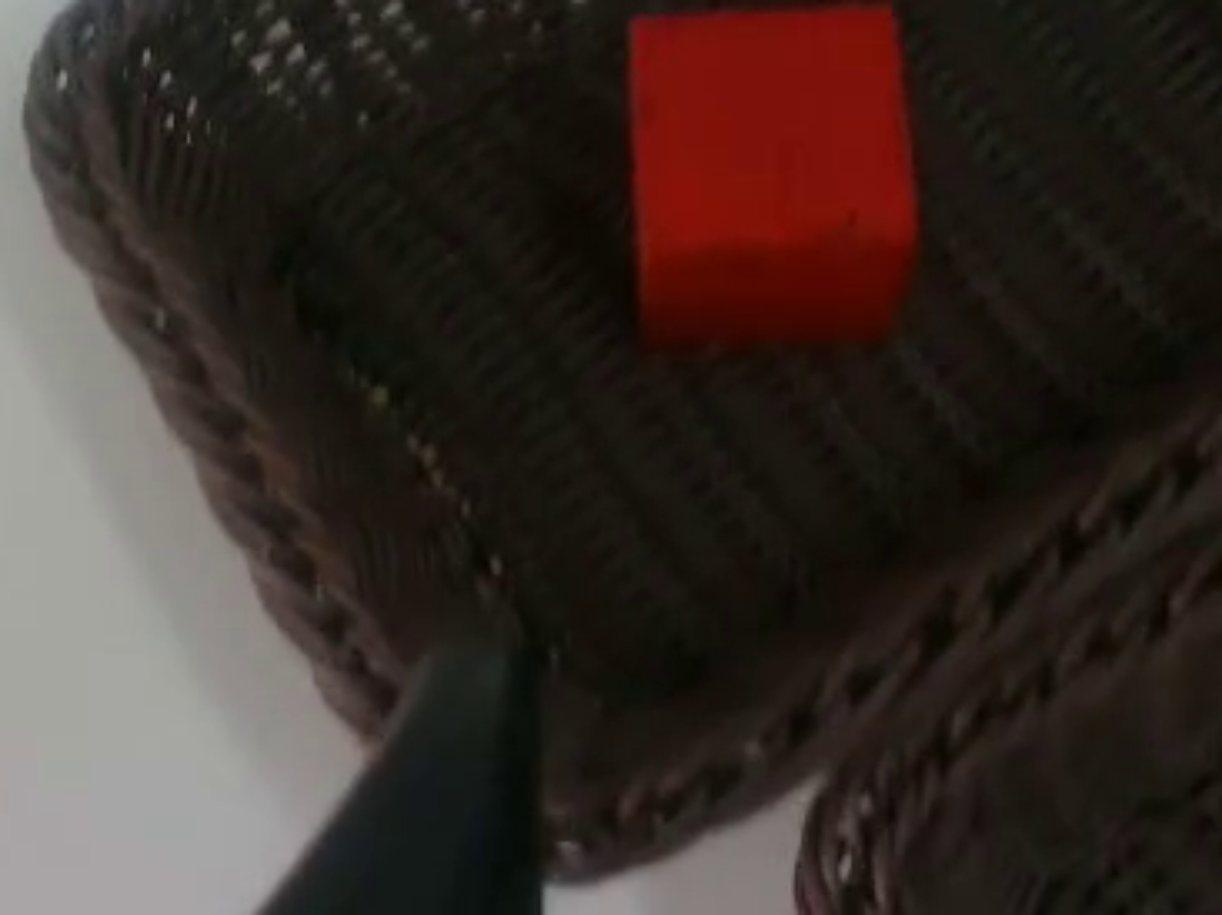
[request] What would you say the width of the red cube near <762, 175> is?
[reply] roughly 2.0 in
